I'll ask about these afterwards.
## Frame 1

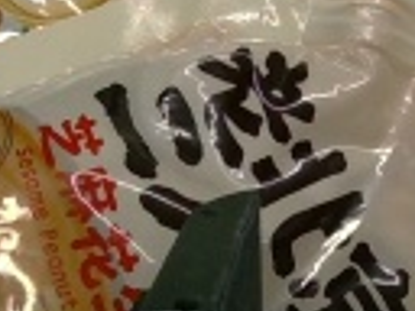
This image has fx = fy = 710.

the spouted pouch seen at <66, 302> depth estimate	8.8 centimeters
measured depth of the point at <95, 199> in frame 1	9.2 centimeters
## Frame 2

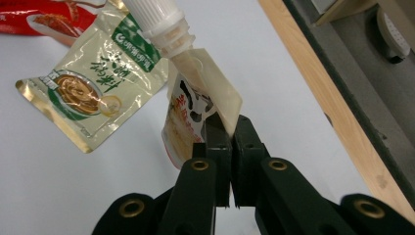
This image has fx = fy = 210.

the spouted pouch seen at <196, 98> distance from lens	10.8 centimeters
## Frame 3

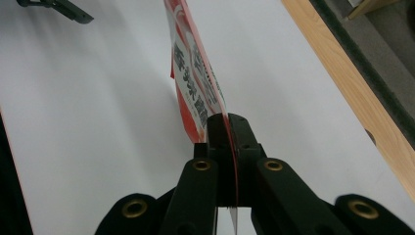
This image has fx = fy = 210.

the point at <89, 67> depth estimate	32.1 centimeters
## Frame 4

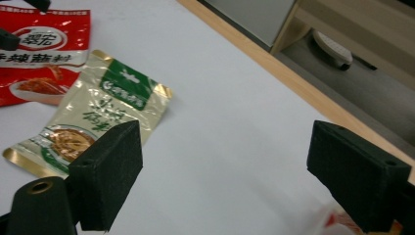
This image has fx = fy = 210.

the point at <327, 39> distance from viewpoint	169.6 centimeters
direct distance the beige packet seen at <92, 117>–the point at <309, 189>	31.3 centimeters
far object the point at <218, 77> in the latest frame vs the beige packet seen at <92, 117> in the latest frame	The point at <218, 77> in the latest frame
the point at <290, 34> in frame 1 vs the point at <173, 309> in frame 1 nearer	The point at <173, 309> in frame 1
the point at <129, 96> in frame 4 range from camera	30.6 centimeters
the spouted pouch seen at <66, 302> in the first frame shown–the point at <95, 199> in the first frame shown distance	1.3 centimeters
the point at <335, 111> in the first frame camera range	9.7 centimeters
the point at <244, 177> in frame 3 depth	7.9 centimeters
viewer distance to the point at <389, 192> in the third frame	33.4 centimeters
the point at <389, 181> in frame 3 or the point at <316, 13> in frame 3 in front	The point at <389, 181> in frame 3
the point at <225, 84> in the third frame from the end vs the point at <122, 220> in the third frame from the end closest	The point at <122, 220> in the third frame from the end
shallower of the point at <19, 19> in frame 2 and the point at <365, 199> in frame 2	The point at <365, 199> in frame 2
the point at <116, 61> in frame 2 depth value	29.8 centimeters
